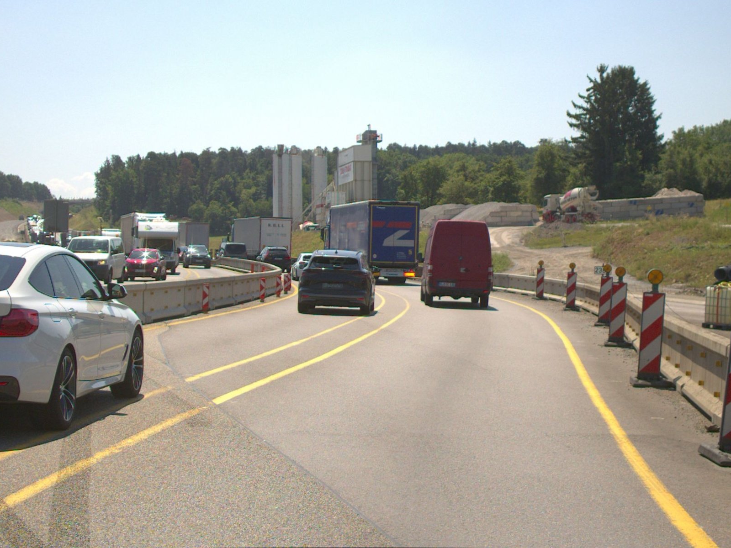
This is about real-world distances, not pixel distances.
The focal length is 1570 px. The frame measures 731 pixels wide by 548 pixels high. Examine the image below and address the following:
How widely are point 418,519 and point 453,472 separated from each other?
6.75ft

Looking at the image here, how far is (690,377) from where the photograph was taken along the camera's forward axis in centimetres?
1940

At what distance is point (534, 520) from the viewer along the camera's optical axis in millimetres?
9069

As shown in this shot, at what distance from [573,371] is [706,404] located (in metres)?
4.53

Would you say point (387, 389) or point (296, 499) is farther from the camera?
point (387, 389)

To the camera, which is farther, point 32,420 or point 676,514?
point 32,420

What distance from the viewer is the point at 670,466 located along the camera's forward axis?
11861 mm

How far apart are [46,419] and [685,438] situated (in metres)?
5.69

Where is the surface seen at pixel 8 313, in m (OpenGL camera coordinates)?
(-2.52, -0.28, -11.02)

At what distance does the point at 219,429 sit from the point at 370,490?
3209mm

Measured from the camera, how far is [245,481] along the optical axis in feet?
33.1

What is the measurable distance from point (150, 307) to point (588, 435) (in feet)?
57.0

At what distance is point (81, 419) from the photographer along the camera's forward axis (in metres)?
13.3

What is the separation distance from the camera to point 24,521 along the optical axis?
8428 millimetres

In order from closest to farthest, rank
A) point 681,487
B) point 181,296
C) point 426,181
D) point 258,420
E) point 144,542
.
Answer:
point 144,542
point 681,487
point 258,420
point 181,296
point 426,181

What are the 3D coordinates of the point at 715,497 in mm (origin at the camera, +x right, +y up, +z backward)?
(2304, -1464, -10360)

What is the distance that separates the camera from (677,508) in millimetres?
9833

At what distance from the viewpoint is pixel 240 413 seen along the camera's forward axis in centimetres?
1418

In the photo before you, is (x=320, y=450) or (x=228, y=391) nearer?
(x=320, y=450)

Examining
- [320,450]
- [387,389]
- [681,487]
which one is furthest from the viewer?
[387,389]

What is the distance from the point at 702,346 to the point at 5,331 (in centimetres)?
1000

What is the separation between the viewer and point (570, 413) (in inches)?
620

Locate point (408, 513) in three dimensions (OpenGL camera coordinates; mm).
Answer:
(245, -1368, -9004)
